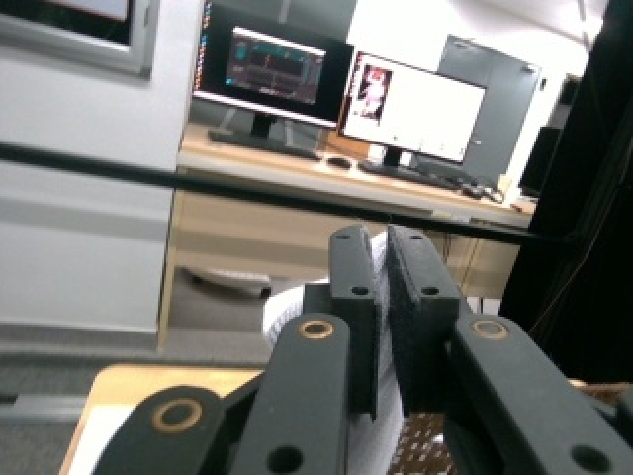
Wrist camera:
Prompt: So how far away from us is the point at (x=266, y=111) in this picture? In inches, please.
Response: Approximately 70.6 in.

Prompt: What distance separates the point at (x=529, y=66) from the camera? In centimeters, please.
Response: 485.9 cm, roughly.

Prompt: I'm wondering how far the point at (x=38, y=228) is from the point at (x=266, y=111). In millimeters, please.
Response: approx 931 mm

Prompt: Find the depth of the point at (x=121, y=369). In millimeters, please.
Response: Roughly 532 mm from the viewpoint.

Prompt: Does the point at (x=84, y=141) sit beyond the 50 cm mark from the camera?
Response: yes

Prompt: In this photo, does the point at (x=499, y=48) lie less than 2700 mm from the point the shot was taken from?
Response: no

